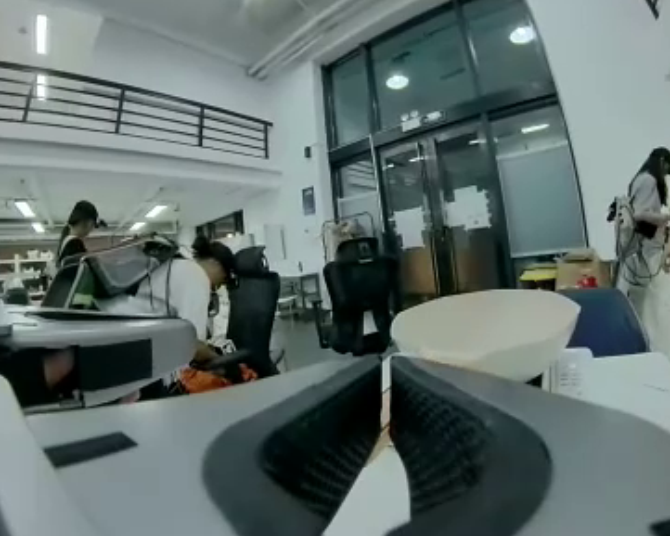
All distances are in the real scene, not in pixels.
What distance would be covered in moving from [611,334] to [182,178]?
14.866ft

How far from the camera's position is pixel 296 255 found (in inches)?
185.29

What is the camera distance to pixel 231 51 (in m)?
4.081

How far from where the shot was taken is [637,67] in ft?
4.099

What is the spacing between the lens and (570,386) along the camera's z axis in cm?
32.4

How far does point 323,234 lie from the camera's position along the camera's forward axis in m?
4.190

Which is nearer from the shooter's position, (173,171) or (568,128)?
(568,128)

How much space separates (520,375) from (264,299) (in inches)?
49.93

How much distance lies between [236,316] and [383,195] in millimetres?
2799

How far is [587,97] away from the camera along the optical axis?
169.8 centimetres

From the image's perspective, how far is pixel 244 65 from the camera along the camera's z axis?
436.9cm

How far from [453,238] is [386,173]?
1.326 metres

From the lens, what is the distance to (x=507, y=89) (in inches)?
92.94

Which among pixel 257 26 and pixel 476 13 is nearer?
pixel 476 13

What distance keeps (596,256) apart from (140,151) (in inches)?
200.55

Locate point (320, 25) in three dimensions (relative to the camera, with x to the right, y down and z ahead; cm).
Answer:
(-40.1, -372.9, 344.0)

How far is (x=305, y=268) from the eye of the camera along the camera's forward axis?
459.2cm

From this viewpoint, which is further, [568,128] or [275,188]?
[275,188]

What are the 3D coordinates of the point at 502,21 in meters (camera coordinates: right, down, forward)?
(1.985, -3.075, 2.264)

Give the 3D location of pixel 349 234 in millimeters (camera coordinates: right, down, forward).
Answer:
(190, -438, 3706)

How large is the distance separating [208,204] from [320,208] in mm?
2780

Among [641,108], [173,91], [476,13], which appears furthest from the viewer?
[173,91]

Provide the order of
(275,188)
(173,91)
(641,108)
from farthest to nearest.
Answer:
(275,188)
(173,91)
(641,108)
